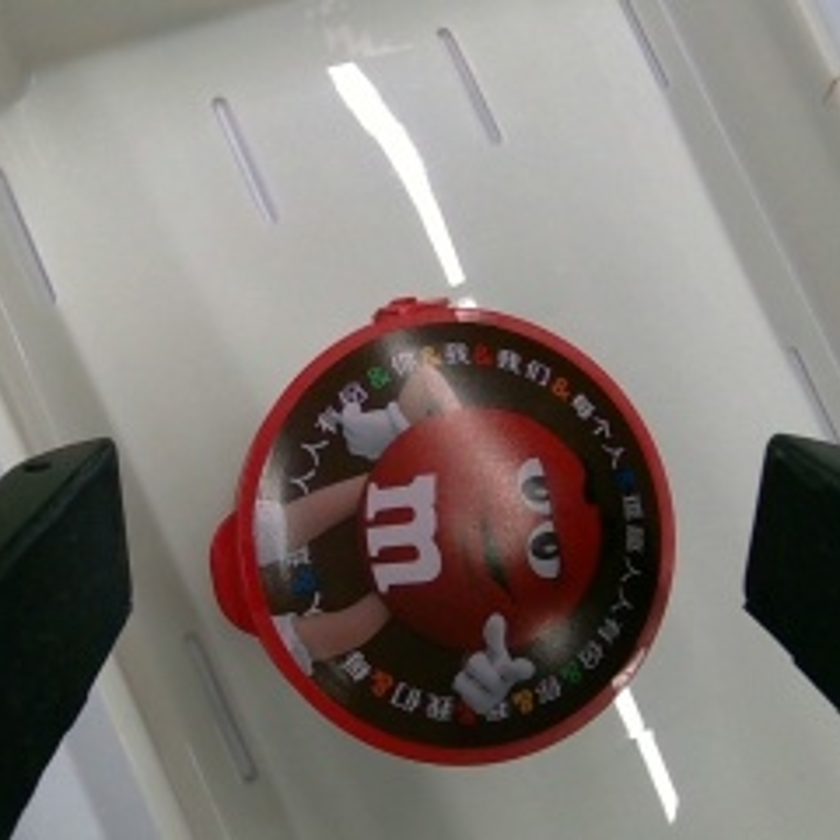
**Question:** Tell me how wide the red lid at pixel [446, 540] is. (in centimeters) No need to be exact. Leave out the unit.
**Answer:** 6

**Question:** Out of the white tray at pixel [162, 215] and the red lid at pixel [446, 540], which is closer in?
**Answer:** red lid

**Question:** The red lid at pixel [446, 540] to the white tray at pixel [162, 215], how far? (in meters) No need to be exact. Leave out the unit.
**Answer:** 0.12

